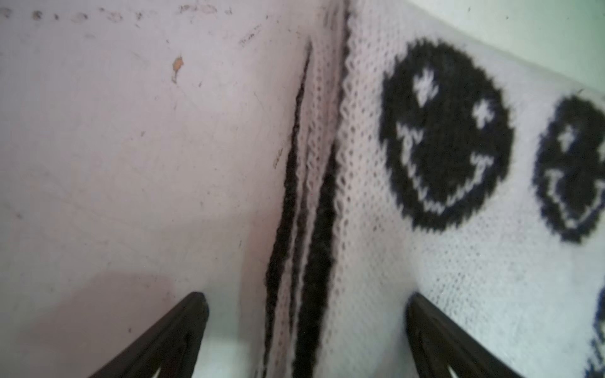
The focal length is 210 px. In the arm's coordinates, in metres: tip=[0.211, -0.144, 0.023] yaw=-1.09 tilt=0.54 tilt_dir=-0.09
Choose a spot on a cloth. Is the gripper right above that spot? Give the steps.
Cloth: at (444, 197)
Going straight down, the gripper lands at: (293, 288)
Offset right in the image ≈ 0.048 m
Offset up in the image ≈ 0.046 m
Image right, in the arm's axes = (cos(yaw), sin(yaw)) = (cos(-1.09), sin(-1.09)) = (0.462, -0.887)
Image up, in the arm's axes = (-sin(yaw), cos(yaw)) = (0.887, 0.462)
Move = offset right × image right + offset up × image up = 0.048 × (0.462, -0.887) + 0.046 × (0.887, 0.462) = (0.063, -0.021) m
New position = tip + move = (0.211, -0.144) + (0.063, -0.021) = (0.274, -0.165) m
Length of the move = √(0.063² + (-0.021)²) = 0.066 m
Lined up (within 0.02 m)? 0.066 ≥ 0.02, so no
